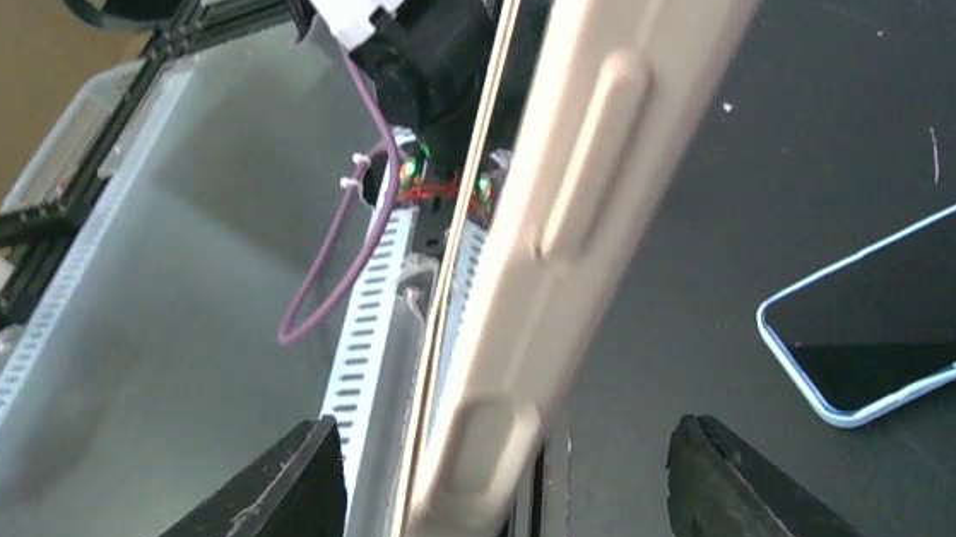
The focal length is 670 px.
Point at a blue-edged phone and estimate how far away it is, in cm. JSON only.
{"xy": [936, 300], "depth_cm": 32.9}
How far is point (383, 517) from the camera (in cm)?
38.6
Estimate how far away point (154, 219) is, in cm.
67.2
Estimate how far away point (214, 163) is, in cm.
69.1
